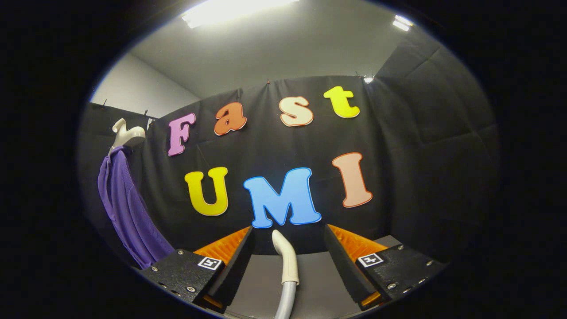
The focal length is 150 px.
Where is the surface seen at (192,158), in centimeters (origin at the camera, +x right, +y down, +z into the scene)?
(-59.5, -4.8, 76.7)

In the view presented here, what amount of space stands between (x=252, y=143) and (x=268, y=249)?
2.126 ft

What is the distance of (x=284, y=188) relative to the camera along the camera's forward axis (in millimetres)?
671

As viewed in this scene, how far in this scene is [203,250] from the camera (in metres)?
0.083

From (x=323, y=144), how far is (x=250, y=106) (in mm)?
517

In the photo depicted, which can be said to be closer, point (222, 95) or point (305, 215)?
point (305, 215)

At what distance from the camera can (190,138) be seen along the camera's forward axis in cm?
79.3

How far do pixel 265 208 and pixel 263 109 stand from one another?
24.70 inches

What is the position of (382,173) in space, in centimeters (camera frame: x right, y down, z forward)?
(43.5, 4.6, 56.6)

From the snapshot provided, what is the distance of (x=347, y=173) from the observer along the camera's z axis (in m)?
0.625

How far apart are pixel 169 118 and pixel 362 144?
4.457 ft

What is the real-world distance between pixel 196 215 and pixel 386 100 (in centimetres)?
125.1

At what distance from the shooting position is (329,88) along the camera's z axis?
0.735m

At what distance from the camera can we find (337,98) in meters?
0.708

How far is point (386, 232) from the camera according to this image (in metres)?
0.502

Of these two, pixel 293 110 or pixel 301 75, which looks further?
pixel 301 75

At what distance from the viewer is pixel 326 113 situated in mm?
709

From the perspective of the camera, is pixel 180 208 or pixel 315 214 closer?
pixel 315 214

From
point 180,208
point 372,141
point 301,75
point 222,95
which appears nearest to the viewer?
point 372,141

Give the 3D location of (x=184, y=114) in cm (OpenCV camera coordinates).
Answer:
(-77.0, -43.7, 81.7)

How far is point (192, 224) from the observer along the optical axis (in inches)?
26.43

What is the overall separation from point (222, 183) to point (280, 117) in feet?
1.694

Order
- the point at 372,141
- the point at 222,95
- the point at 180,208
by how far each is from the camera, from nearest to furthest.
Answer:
1. the point at 372,141
2. the point at 180,208
3. the point at 222,95
